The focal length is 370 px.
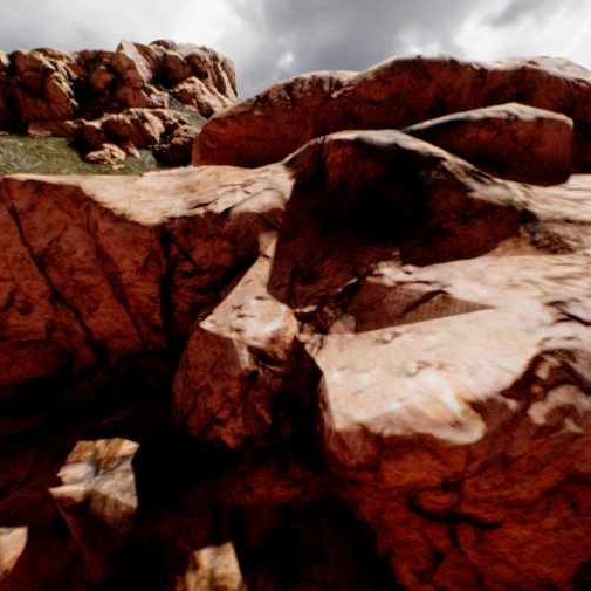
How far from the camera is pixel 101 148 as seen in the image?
54.5m

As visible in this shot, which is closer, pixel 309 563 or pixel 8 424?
pixel 309 563

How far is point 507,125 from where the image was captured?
53.2 feet

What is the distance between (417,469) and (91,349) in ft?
52.8

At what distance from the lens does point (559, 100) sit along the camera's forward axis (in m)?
18.6

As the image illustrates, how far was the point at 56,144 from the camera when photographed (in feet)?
174

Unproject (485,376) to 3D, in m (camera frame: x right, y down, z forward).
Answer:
(4.05, 1.72, 8.41)

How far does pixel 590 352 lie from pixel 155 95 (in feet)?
259

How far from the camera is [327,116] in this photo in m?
21.3

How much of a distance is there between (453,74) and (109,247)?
18501 millimetres

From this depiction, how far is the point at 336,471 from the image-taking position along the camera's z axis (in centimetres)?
866

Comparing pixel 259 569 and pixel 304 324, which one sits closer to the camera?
pixel 259 569

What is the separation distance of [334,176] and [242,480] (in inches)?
488

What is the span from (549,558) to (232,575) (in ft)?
22.8

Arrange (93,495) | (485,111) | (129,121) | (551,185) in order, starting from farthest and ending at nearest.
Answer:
(129,121) > (485,111) > (551,185) > (93,495)

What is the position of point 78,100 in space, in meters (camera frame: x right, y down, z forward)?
(-37.56, -33.85, 61.43)

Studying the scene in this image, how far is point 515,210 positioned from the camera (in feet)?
43.9

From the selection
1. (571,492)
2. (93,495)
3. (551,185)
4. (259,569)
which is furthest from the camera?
(551,185)

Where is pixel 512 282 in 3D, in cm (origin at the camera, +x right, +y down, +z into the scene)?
(624, -40, 1131)

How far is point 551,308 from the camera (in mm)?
9960

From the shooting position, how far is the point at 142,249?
51.8 ft

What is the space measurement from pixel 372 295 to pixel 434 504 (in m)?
6.36

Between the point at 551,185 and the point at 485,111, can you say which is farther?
the point at 485,111
